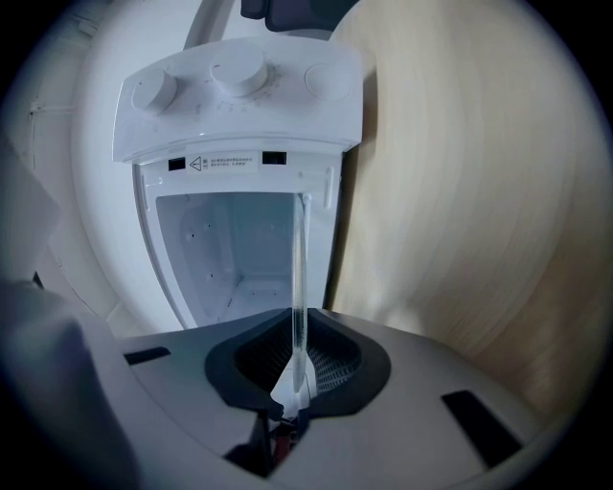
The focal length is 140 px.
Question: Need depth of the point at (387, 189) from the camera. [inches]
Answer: 3.8

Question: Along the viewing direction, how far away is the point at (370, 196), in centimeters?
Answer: 11.9

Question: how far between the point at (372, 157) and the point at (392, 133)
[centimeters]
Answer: 2.9

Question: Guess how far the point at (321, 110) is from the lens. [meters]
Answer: 0.085

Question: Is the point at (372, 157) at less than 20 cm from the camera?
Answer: yes

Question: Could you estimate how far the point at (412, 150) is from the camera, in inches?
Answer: 2.7

